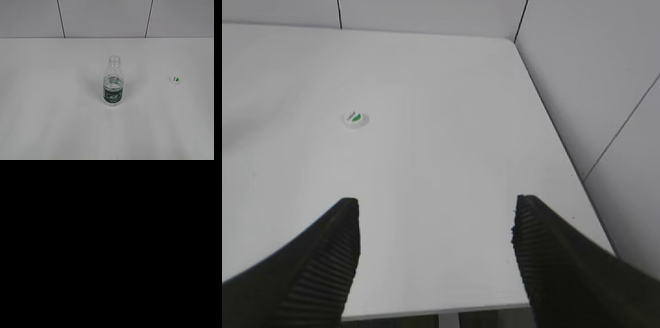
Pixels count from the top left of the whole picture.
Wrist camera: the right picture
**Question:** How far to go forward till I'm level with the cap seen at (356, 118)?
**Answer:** 0.414 m.

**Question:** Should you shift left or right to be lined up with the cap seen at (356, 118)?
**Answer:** Left.

